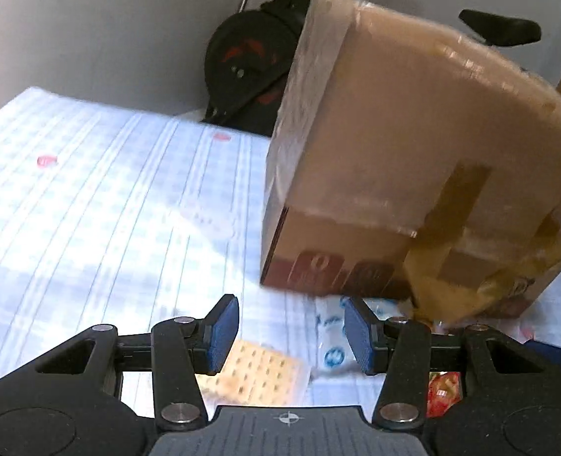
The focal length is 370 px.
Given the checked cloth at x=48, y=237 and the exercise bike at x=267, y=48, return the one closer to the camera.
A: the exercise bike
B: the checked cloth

B

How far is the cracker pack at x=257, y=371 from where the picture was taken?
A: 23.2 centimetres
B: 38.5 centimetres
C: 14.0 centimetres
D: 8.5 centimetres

A

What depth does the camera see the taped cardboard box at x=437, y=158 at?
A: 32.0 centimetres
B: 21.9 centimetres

B

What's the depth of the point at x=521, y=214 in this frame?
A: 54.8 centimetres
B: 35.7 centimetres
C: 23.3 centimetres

C

